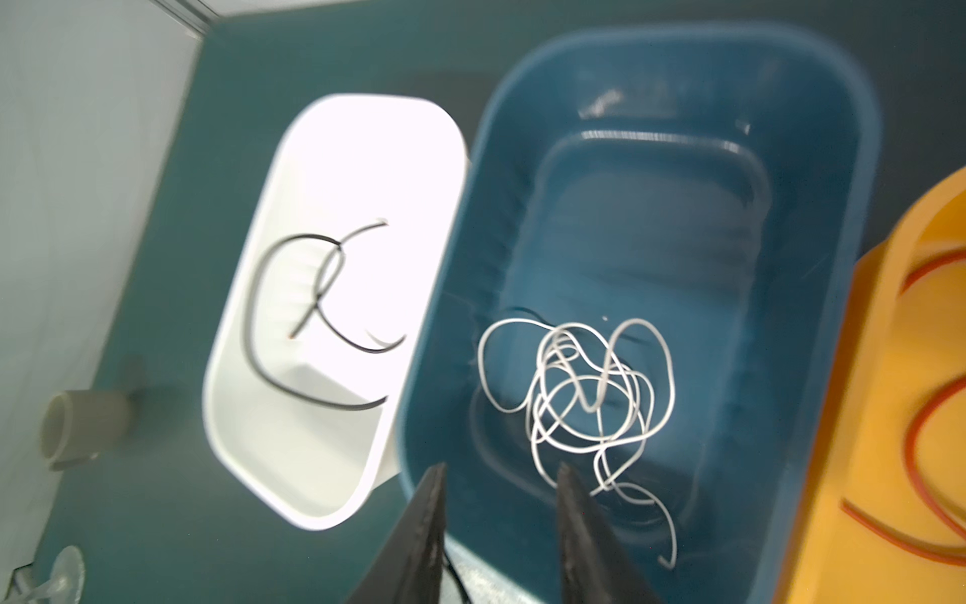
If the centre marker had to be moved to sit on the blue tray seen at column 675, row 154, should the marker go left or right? right
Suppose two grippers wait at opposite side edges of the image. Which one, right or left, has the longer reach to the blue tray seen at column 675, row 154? left
